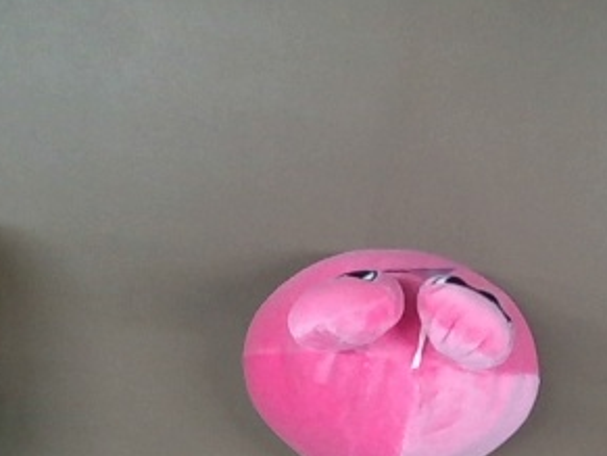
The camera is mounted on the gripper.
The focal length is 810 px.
Q: Let me know the depth of pixel [522, 142].
A: 555 mm
Q: Let me know the depth of the toy seen at [391, 369].
A: 429 mm
Q: Let me know the depth of pixel [462, 338].
A: 393 mm
Q: Let me know the depth of pixel [253, 80].
A: 576 mm
Q: Let me know the depth of pixel [88, 225].
A: 598 mm
